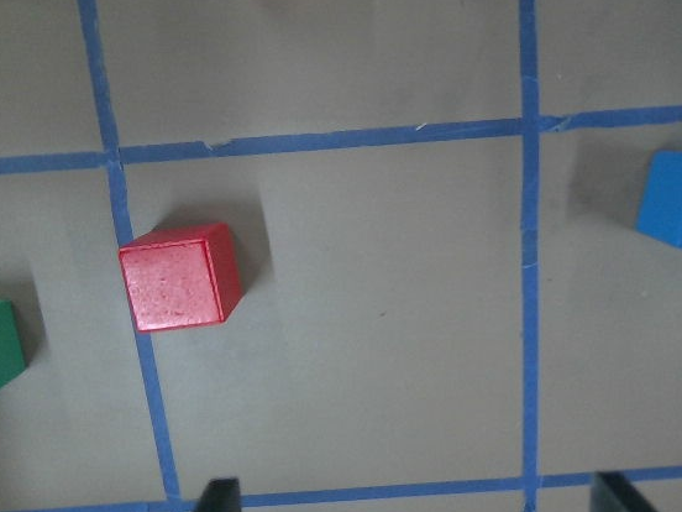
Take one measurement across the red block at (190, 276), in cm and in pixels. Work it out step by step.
Actual span ≈ 6.2 cm
Edge pixels: (126, 285), (236, 270)
Span in the image = sqrt((236 - 126)^2 + (285 - 270)^2) = 111 px
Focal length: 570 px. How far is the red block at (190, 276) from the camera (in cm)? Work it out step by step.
Distance = focal length * actual span / span in the image = 570 * 6.2 / 111 = 31.8 cm
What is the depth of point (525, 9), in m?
0.317
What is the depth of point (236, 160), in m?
0.337
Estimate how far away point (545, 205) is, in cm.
34.6
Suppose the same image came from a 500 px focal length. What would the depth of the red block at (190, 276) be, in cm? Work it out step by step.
Distance = focal length * actual span / span in the image = 500 * 6.2 / 111 = 27.9 cm
